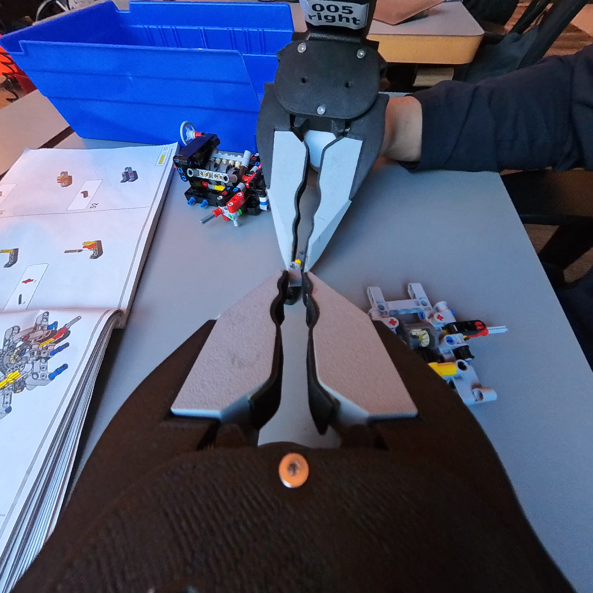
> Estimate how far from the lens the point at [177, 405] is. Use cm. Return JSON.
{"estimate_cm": 6.5}
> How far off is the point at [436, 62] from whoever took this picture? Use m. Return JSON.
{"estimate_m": 0.388}
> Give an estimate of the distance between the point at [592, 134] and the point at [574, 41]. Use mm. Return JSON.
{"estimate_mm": 4615}
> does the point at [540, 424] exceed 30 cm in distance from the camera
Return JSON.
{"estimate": false}
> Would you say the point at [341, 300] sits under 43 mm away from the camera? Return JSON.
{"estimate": false}
